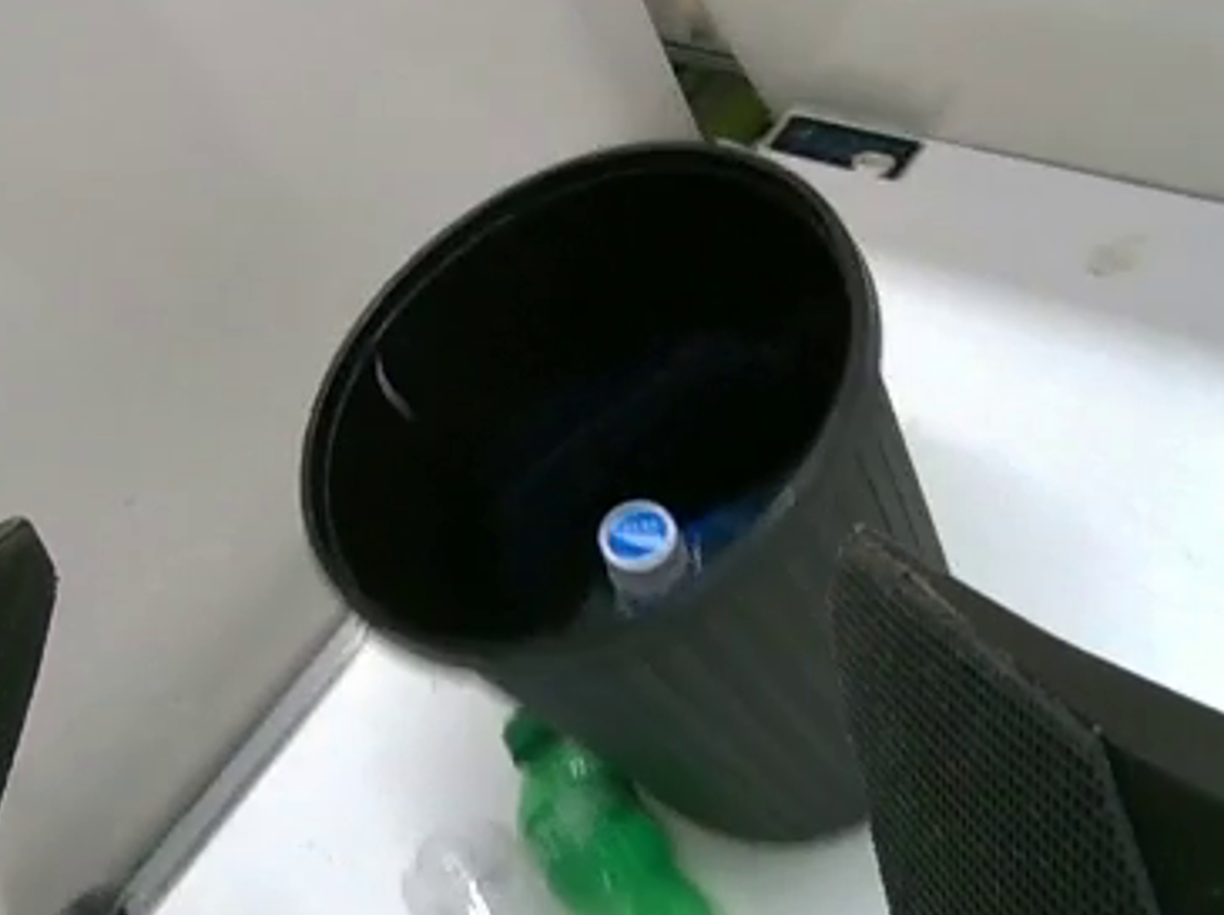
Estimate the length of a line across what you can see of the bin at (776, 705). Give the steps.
Real size ≈ 21.8 cm
Opposite edges: (525, 708), (829, 207)
Size in pixels = √((829 − 525)² + (708 − 207)²) = 586 px
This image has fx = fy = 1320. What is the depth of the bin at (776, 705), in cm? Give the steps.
Depth = focal length × real size ÷ size in pixels = 1320 × 21.8 ÷ 586 = 49.1 cm
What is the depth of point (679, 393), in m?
0.646
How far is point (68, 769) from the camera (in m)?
0.836
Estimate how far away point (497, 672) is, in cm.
46.9
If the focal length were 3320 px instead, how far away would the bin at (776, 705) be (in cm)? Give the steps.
Depth = focal length × real size ÷ size in pixels = 3320 × 21.8 ÷ 586 = 123.5 cm
